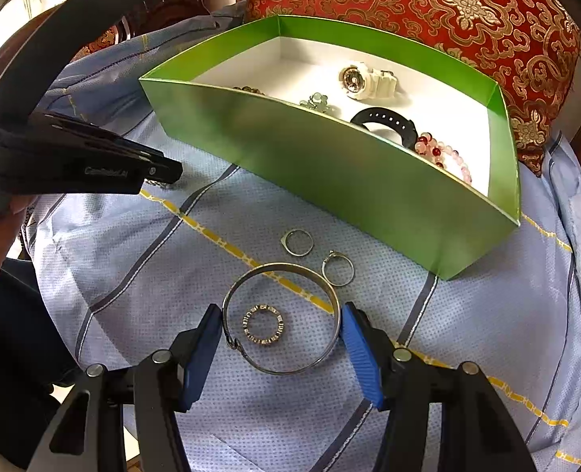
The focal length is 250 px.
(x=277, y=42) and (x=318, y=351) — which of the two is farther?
(x=277, y=42)

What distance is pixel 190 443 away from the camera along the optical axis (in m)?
0.09

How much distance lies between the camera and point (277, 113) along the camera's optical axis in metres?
0.11

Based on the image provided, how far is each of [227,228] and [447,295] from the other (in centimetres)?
14.7

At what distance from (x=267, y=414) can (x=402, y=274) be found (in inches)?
4.33

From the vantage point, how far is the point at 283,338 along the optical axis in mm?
122

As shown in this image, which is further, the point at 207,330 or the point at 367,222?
the point at 367,222

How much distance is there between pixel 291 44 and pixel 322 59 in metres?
0.05

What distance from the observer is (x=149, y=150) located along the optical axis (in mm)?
154

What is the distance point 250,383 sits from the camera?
0.11m

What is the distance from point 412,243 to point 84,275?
8.84 inches

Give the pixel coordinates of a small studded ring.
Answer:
[264,324]

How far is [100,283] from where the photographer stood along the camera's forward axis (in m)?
0.13

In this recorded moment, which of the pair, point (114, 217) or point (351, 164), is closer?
point (351, 164)

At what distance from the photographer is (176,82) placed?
130 mm

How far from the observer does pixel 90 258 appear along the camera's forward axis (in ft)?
0.47

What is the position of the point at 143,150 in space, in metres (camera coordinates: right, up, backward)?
(-0.104, 0.062, -0.145)

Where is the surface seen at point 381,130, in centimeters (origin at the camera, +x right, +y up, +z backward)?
(8.2, 9.5, -19.6)
